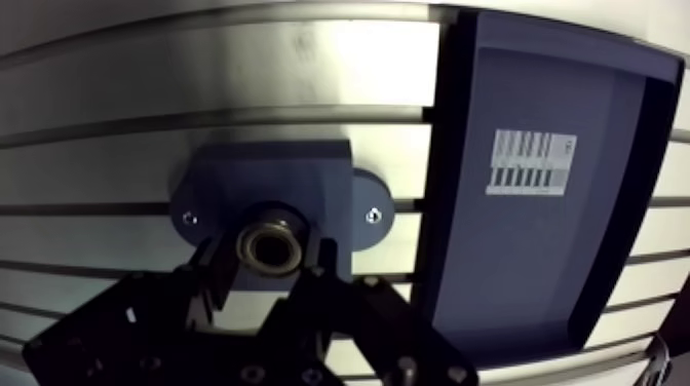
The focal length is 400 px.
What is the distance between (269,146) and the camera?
0.182 metres

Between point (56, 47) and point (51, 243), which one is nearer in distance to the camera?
point (56, 47)

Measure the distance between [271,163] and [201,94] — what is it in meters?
0.051

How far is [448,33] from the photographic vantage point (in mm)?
166

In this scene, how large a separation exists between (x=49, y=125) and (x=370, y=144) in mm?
183

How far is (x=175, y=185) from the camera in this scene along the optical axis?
0.199m

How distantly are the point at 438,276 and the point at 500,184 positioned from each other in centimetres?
5.8

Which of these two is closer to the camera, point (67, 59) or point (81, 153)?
point (67, 59)

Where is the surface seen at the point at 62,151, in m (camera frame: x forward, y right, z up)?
(0.187, -0.163, 0.031)

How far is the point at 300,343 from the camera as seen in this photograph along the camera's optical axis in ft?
0.310

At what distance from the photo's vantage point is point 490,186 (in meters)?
0.196

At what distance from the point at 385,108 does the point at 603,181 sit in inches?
5.40

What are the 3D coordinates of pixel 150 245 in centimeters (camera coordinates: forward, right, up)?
(21.9, -11.6, -2.6)

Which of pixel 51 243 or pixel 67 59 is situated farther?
pixel 51 243

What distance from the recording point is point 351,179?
0.173 meters

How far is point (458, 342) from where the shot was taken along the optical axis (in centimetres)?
24.7

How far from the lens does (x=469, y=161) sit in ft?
0.620

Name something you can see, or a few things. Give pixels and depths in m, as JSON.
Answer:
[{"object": "barcode label", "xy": [530, 162], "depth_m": 0.189}, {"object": "dark tray", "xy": [512, 257], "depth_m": 0.219}]
